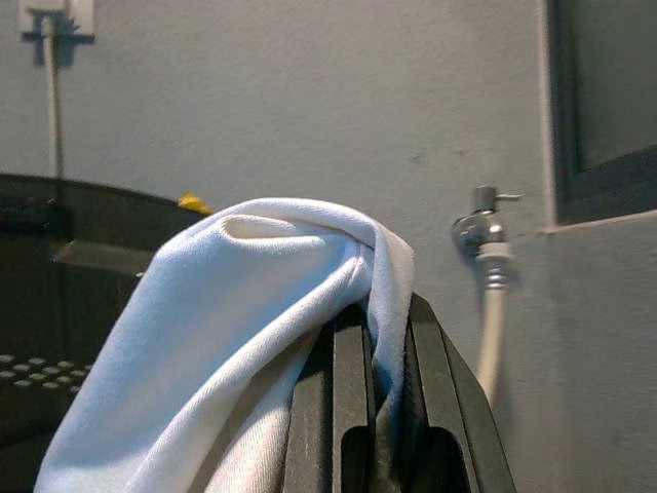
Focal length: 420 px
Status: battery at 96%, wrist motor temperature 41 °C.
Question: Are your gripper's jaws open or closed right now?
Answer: They are closed, or nearly so, with the material pinched between them.

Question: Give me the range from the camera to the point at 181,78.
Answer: The point at 181,78 lies at roughly 0.511 meters from the camera.

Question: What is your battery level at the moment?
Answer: My battery is at 96%.

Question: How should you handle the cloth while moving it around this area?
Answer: Keep a steady grip and lift it clear of the nearby fittings so the loose folds don't snag.

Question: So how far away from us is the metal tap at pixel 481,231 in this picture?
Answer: The estimated depth of the metal tap at pixel 481,231 from the camera is 0.466 meters.

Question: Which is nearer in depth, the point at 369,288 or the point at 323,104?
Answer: Checking the point at 369,288 against the point at 323,104, the one with less depth is the point at 369,288.

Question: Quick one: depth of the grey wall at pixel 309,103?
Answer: From the viewpoint of this photo, the grey wall at pixel 309,103 is 0.505 meters away.

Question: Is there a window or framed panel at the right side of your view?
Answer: Yes, part of a dark-framed panel is visible at the upper right.

